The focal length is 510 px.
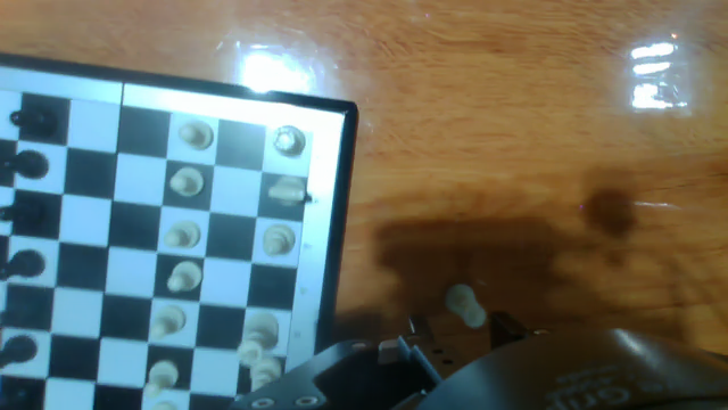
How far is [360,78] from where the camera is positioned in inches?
10.34

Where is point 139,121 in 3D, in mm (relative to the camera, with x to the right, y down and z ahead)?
(-109, -40, 243)

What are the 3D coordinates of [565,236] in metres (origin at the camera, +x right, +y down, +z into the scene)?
(0.104, 0.016, 0.276)

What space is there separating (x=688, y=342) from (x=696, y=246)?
0.05 meters

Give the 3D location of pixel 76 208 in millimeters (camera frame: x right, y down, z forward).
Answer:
(-139, 1, 244)

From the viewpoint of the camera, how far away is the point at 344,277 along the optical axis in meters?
0.27

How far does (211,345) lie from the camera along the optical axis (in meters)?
0.25

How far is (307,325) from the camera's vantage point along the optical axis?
0.843 feet

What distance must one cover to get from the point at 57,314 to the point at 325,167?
14.7 centimetres

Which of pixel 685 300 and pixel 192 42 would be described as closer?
pixel 192 42

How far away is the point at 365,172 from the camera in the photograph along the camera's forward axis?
0.874ft

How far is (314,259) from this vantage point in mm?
254

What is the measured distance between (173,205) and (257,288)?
0.186ft

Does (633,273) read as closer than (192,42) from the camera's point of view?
No

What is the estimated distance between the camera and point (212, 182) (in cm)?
24.7

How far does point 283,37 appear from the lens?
25.8cm

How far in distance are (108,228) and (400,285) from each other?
5.77 inches

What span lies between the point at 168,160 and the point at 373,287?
0.12 metres

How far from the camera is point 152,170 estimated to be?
245 millimetres

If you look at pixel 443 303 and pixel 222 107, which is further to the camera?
pixel 443 303

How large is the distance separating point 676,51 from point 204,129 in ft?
0.80
